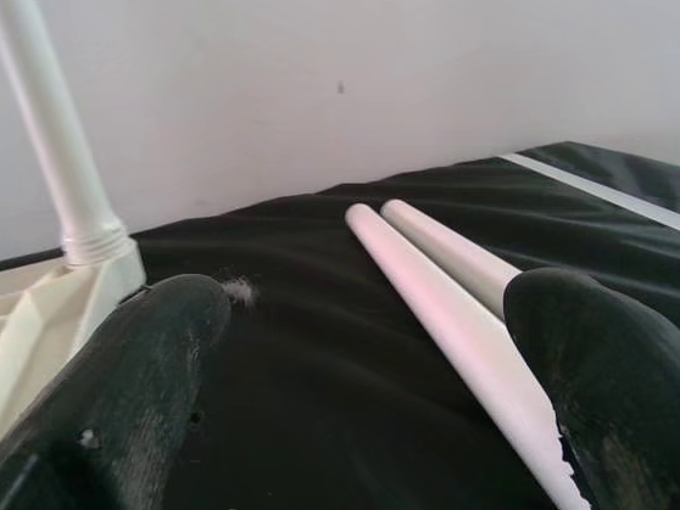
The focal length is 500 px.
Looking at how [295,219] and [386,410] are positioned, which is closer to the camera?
[386,410]

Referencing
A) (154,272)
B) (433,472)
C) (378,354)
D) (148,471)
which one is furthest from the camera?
(154,272)

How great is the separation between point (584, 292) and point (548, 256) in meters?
0.341

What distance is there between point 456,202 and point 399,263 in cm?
19.1

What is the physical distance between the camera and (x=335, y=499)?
21.0 centimetres

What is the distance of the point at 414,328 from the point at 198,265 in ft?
0.747

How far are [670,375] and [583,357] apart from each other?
1.3cm

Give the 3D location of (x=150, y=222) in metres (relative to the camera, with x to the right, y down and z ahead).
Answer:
(-0.209, -0.036, 0.531)

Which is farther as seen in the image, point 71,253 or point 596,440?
point 71,253

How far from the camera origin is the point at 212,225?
0.529m

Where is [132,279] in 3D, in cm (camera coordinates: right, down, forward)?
(-18.5, 2.2, 42.9)

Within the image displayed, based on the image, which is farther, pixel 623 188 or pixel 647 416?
pixel 623 188

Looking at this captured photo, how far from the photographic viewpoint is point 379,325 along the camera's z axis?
323 mm

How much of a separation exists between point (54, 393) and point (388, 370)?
23.4cm

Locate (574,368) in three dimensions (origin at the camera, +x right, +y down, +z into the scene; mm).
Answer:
(37, 18, 79)

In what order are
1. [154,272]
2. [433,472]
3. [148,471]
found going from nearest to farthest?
[148,471], [433,472], [154,272]

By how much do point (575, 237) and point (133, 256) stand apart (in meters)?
0.390

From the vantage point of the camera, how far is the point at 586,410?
3.02 inches

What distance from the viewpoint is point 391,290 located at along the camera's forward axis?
14.29 inches

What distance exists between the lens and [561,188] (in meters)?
0.520

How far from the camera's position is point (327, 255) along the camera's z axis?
0.438 metres

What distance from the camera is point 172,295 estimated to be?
8.3cm

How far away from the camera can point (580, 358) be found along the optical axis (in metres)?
0.078
